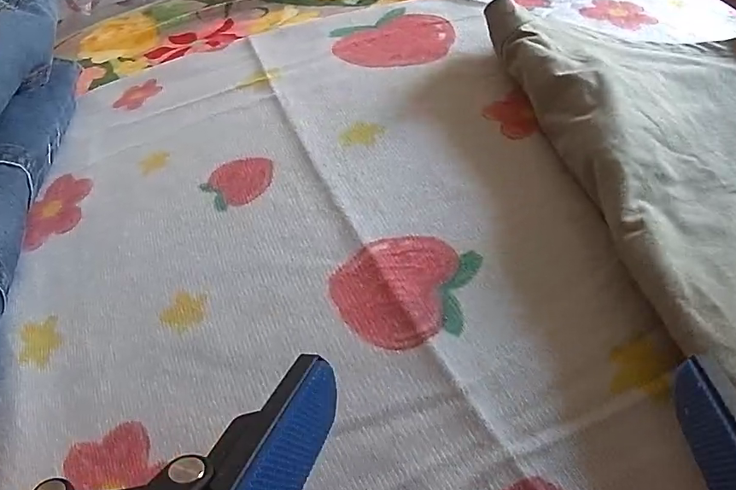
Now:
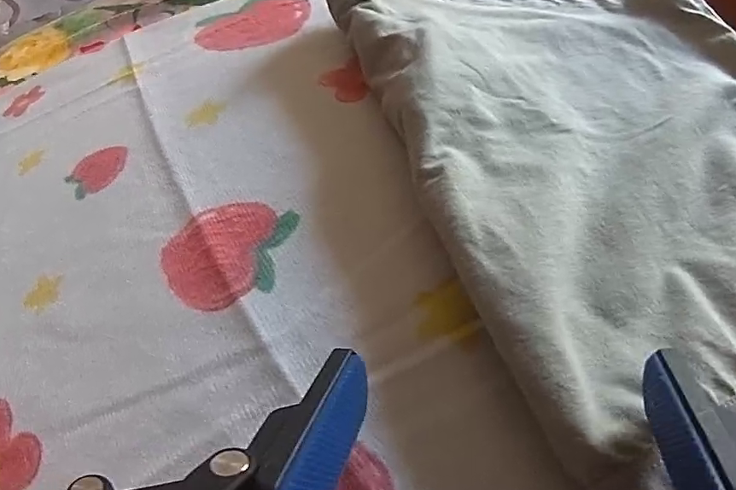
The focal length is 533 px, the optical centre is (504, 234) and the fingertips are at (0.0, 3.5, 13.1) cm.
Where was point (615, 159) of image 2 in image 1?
out of view
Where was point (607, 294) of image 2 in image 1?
out of view
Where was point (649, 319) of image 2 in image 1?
out of view
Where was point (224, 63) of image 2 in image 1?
[373, 81]
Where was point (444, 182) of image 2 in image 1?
[647, 236]
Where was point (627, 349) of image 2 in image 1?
out of view
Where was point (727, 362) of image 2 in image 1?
out of view
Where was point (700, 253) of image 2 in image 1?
out of view
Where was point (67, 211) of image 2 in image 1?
[207, 222]
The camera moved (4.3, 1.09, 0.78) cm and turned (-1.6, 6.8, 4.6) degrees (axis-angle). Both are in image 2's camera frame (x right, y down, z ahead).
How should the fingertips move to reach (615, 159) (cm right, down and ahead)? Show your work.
In image 1: out of view, so can't triangulate
Depth ≈ 20.0 cm
Right of the camera = (x - centre x) · depth / focal length = (615 - 504) · 20.0 / 533 = 4.2 cm
Down from the camera = (y - centre y) · depth / focal length = (159 - 234) · 20.0 / 533 = -2.8 cm
Offset = (right, down, depth) - fingertips = (4.2, -2.8, 20.0) - (0.0, 3.5, 13.1) = (4.2, -6.3, 6.9) cm
Would closing now pinch that exact spot? no
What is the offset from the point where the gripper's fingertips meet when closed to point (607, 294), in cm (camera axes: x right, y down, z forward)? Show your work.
In image 1: out of view, so can't triangulate
Depth ≈ 15.5 cm
Right of the camera = (x - centre x) · depth / focal length = (607 - 504) · 15.5 / 533 = 3.0 cm
Down from the camera = (y - centre y) · depth / focal length = (294 - 234) · 15.5 / 533 = 1.7 cm
Offset = (right, down, depth) - fingertips = (3.0, 1.7, 15.5) - (0.0, 3.5, 13.1) = (3.0, -1.8, 2.4) cm
Would closing now pinch that exact spot? no
